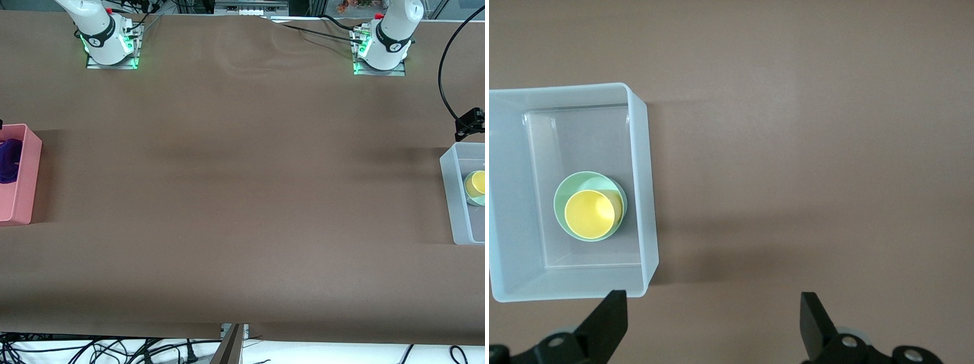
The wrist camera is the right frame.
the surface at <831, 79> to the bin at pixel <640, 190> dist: 36cm
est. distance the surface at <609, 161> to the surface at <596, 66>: 16cm
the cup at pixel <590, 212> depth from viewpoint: 48cm
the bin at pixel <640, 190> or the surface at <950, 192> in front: the bin at pixel <640, 190>
